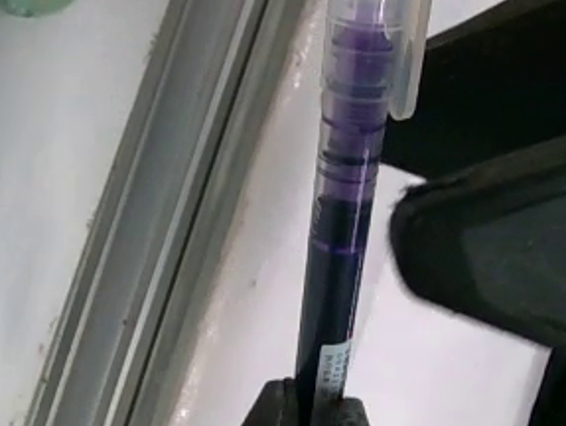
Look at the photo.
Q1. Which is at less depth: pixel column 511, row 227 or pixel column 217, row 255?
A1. Pixel column 511, row 227.

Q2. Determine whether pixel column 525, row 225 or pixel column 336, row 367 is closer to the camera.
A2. Pixel column 525, row 225.

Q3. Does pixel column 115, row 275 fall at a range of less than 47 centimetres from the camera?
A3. Yes.

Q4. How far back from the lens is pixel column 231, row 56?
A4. 31.3 centimetres.

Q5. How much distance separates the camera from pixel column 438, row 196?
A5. 9.0 centimetres.

